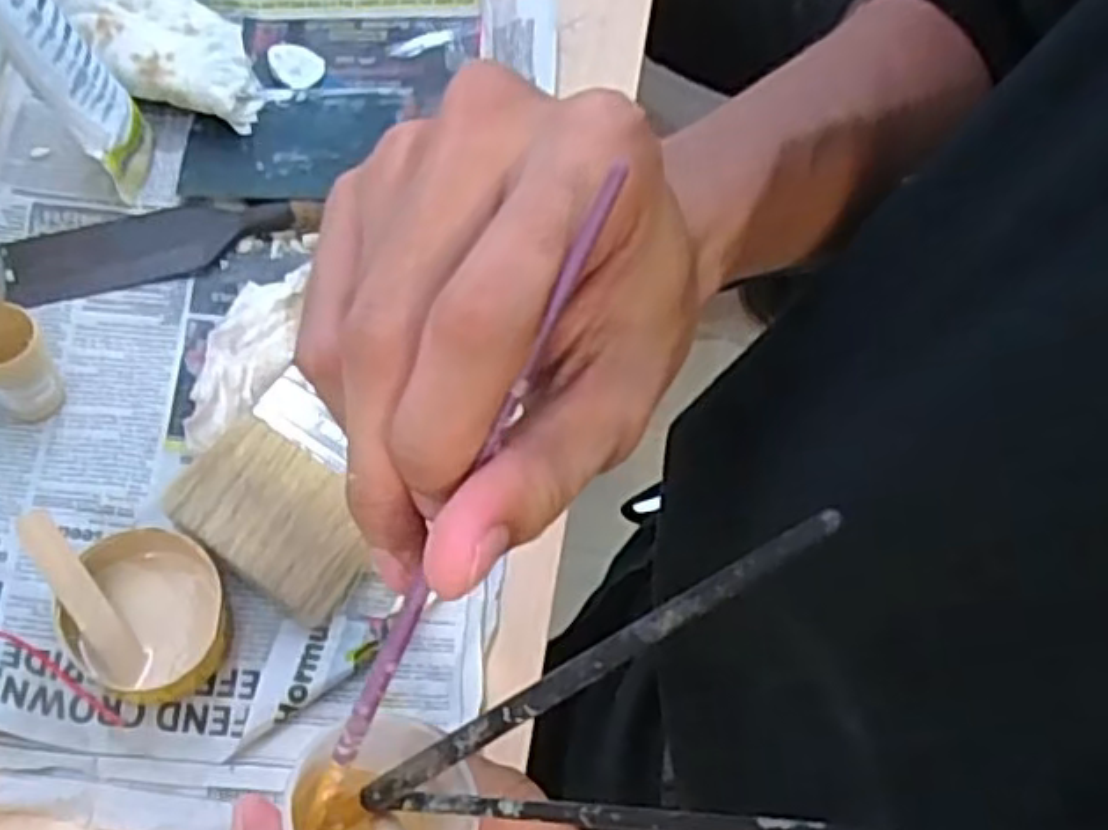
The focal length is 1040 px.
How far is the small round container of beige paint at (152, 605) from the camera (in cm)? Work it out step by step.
Endpoints: (144, 526), (144, 707)
Physical size ≈ 9.5 cm
Size in the image = 707 - 526 = 181 px
Distance from the camera = focal length × physical size / size in the image = 1040 × 9.5 / 181 = 54.6 cm
